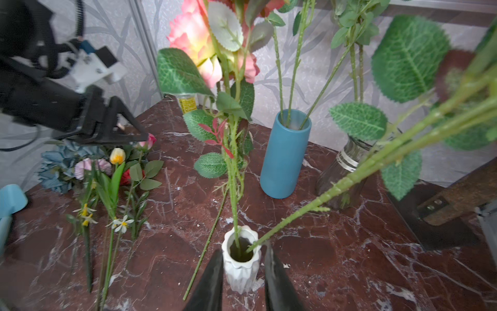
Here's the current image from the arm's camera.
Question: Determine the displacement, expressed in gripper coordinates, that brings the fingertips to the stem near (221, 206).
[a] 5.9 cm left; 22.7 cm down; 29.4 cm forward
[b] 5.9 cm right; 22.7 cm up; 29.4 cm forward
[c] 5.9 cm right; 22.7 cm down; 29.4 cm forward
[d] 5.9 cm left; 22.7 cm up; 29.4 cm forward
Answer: a

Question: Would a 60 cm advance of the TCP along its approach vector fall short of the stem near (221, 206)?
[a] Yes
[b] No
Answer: b

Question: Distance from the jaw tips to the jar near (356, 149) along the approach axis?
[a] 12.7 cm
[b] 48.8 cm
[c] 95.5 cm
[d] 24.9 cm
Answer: d

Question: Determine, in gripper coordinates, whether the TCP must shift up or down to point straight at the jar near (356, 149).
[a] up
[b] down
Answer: b

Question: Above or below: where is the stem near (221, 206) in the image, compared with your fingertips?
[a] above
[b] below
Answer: a

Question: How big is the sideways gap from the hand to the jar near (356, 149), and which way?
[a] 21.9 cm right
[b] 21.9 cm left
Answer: a

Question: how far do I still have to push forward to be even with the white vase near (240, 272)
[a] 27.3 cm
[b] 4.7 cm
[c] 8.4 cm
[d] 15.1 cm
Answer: c

